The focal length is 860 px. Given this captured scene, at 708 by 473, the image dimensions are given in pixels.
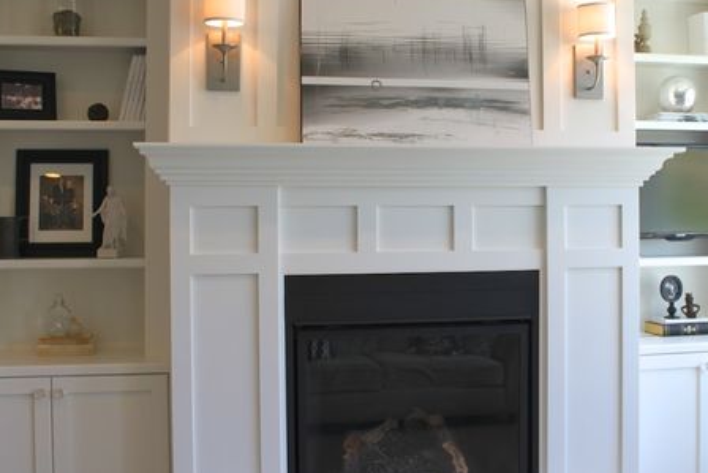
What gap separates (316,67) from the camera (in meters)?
3.02

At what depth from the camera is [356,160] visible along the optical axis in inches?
115

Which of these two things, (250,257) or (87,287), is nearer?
(250,257)

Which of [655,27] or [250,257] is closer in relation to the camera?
[250,257]

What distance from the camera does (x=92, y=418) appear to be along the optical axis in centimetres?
326

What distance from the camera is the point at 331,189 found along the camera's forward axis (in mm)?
3007

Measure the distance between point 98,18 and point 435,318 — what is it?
189 cm

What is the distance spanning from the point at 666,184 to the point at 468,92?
123 centimetres

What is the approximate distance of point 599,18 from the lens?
3.04 metres

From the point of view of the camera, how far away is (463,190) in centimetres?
307

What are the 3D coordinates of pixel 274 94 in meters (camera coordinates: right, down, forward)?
(-0.28, -0.50, 3.03)

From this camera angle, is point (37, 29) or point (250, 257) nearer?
point (250, 257)

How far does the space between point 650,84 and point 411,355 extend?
180cm

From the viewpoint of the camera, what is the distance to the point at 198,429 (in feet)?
9.91

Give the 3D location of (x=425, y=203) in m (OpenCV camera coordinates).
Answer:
(0.26, -0.12, 3.06)

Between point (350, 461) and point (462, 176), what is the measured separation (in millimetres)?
1108

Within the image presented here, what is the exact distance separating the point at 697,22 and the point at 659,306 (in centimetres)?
132

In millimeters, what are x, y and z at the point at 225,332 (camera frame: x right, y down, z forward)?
(-438, 329, 3019)

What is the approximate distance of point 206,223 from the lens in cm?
299

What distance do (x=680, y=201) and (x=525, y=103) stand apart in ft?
3.63

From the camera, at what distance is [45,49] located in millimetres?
3595
